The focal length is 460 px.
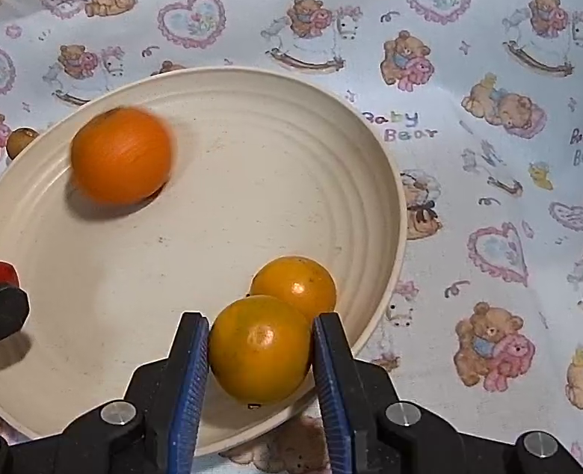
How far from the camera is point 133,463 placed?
7.1 centimetres

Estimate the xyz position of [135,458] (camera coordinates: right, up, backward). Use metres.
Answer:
(-0.027, -0.040, -0.072)

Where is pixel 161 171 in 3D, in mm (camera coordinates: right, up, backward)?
(-57, 28, -194)

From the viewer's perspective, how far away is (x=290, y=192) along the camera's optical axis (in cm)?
20.1

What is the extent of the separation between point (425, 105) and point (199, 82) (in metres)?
0.122

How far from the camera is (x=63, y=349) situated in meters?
0.166

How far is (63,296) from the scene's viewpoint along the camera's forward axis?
0.181m

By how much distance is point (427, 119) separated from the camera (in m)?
0.227

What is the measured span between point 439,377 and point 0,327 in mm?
149

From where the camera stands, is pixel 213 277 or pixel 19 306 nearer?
pixel 19 306

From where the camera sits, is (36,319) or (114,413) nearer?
(114,413)

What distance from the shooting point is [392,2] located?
21.5 centimetres

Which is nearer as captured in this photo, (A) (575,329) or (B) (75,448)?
(B) (75,448)

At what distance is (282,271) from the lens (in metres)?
0.149

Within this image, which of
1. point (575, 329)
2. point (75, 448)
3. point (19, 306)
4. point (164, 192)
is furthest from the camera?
point (164, 192)

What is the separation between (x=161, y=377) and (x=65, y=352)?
9.5cm

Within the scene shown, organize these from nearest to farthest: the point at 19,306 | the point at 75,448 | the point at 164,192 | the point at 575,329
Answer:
the point at 75,448 → the point at 19,306 → the point at 575,329 → the point at 164,192

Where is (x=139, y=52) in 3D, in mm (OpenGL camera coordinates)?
(-83, 101, -228)

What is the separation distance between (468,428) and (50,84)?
274 millimetres

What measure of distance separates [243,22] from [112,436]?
208mm

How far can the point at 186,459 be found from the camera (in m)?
0.079

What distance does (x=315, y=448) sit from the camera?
0.462 ft

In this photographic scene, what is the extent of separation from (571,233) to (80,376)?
0.231 metres
